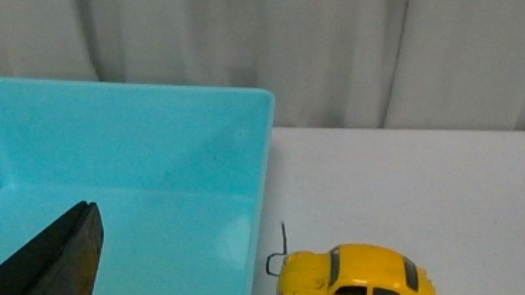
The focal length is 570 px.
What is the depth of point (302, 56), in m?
0.53
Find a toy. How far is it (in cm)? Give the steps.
Position in the image: (357, 284)
Opposite edges: (277, 280), (436, 292)
Apparent size = sqrt((436 - 277)^2 + (292 - 280)^2) = 159 px
True size: about 10.4 cm
Depth = focal length * true size / apparent size = 570 * 10.4 / 159 = 37.3 cm
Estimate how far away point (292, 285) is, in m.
0.37
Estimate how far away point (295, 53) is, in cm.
52.3
